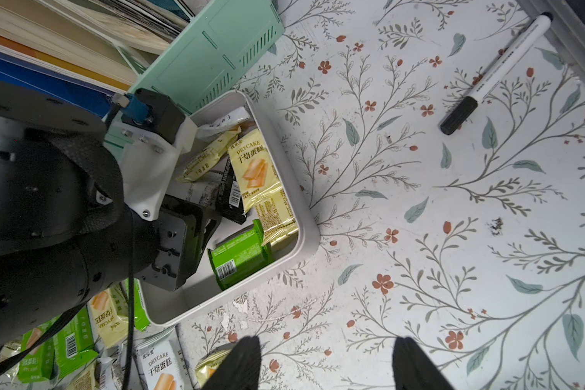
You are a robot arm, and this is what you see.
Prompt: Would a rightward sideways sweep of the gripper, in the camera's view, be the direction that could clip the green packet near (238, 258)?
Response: no

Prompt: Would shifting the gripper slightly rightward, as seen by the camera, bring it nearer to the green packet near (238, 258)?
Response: no

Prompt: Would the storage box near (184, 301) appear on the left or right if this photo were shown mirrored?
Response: right

